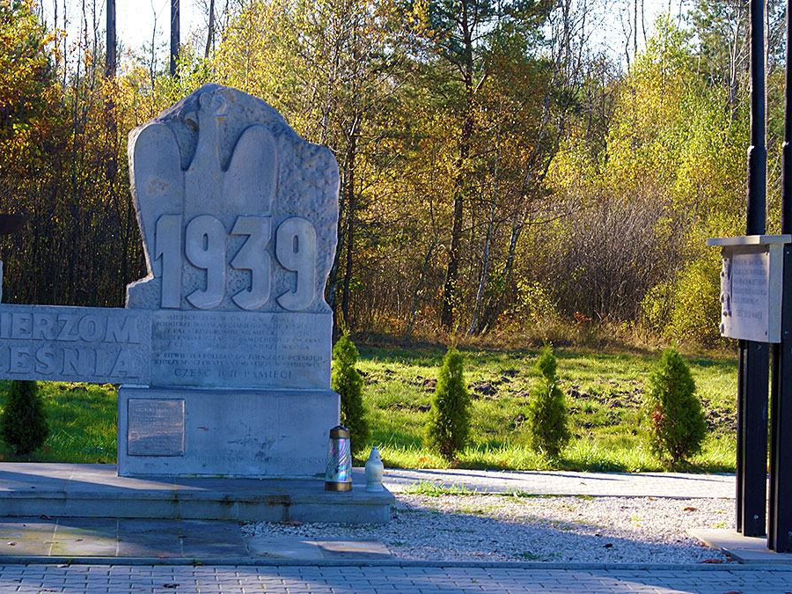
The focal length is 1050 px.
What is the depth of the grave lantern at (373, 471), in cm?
818.0
